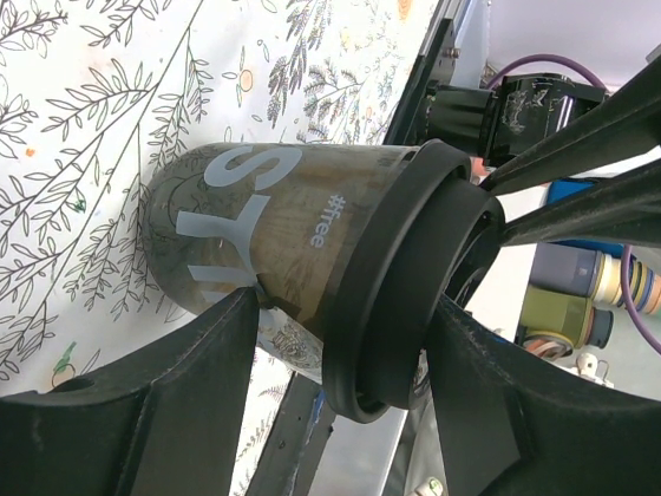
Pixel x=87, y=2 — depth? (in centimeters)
Approx. 12.7 centimeters.

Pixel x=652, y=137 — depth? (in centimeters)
Approx. 13.8 centimeters.

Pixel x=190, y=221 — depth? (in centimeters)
Approx. 14.6 centimeters.

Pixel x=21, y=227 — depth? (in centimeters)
Approx. 12.6 centimeters.

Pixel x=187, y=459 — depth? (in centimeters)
Approx. 8.3 centimeters.

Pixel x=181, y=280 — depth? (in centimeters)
Approx. 15.6 centimeters.

